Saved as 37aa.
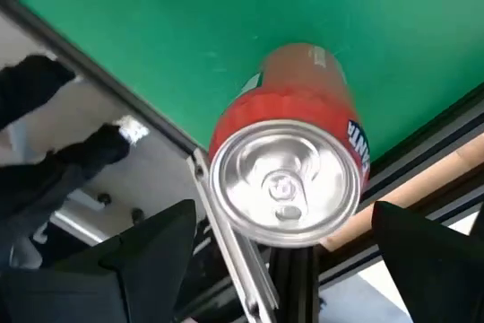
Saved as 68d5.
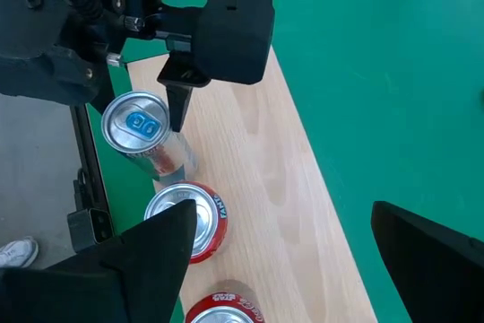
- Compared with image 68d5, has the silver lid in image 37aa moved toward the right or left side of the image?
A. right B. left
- A
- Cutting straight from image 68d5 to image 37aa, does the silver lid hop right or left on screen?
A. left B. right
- B
